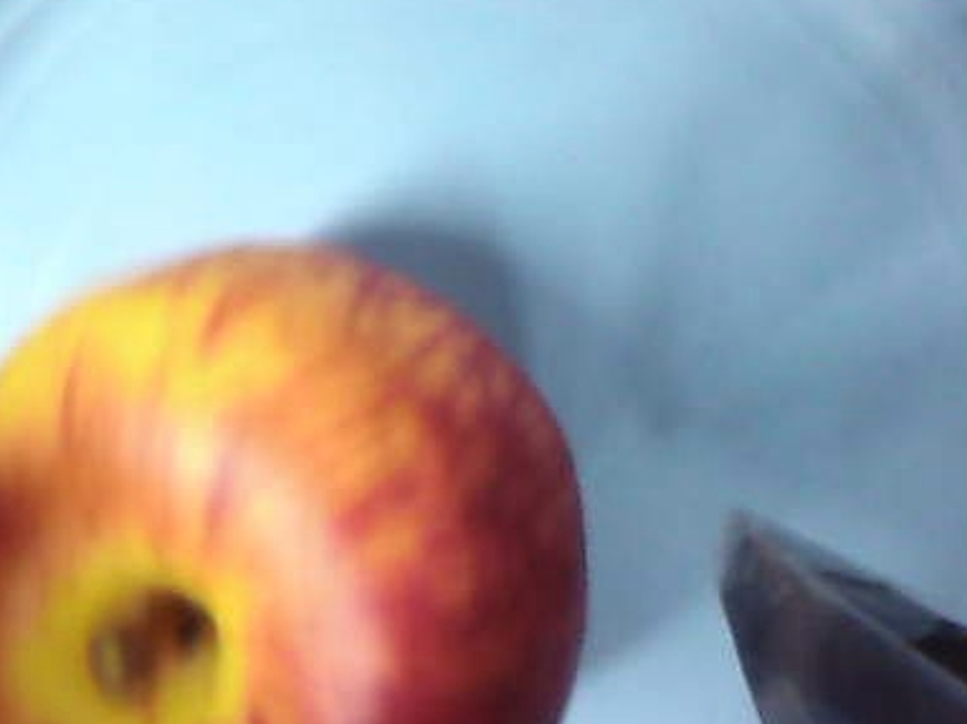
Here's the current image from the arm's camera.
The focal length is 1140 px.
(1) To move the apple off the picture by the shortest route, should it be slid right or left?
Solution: Left.
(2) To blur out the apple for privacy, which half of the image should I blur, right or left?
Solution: Left.
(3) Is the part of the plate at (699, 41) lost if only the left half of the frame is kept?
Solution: Yes.
